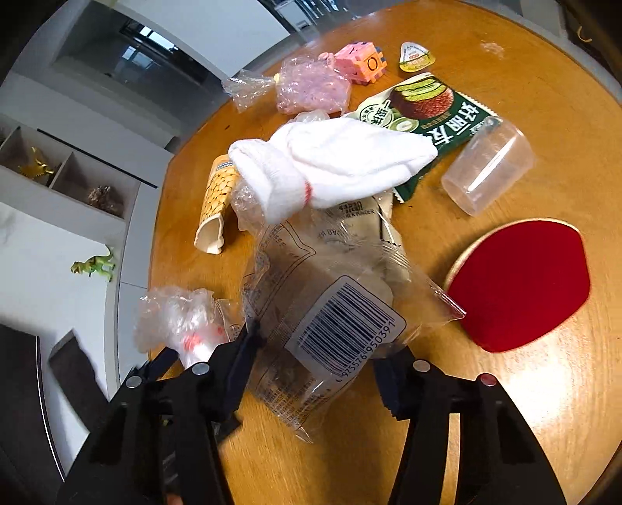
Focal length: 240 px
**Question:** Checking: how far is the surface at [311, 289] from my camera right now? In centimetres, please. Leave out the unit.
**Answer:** 9.4

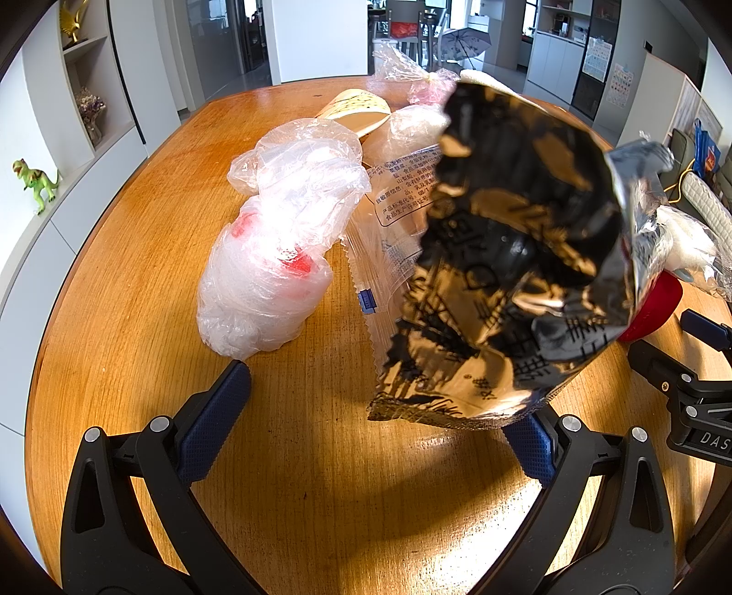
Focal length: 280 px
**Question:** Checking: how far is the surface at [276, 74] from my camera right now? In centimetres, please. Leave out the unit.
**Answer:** 171.3

